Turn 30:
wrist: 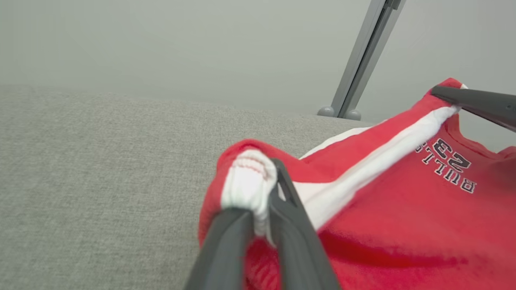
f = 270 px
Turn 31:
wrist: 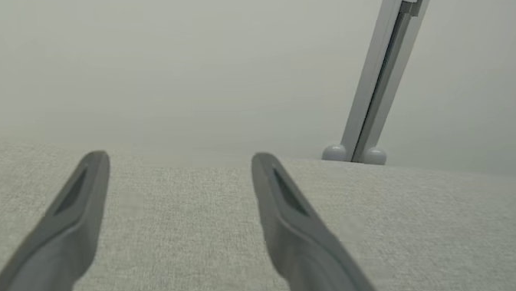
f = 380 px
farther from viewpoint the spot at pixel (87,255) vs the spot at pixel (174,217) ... The spot at pixel (174,217)
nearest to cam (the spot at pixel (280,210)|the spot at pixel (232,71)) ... The spot at pixel (280,210)
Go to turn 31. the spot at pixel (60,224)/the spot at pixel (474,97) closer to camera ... The spot at pixel (60,224)
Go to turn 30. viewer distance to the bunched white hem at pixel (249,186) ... 0.080m
